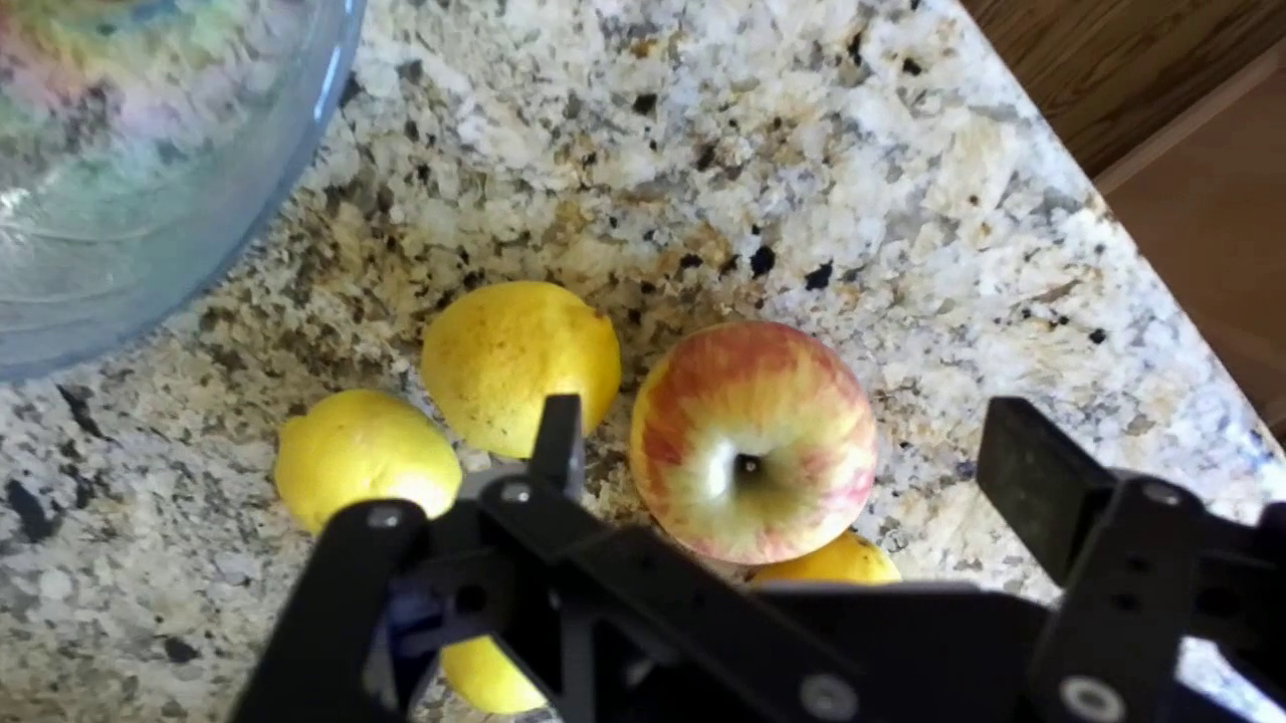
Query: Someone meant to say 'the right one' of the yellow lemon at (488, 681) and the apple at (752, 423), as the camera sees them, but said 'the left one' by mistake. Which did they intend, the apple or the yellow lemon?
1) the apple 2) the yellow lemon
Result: 1
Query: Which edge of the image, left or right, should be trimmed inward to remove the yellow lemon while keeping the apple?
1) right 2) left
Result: 2
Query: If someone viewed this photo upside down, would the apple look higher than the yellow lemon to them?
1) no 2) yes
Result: 1
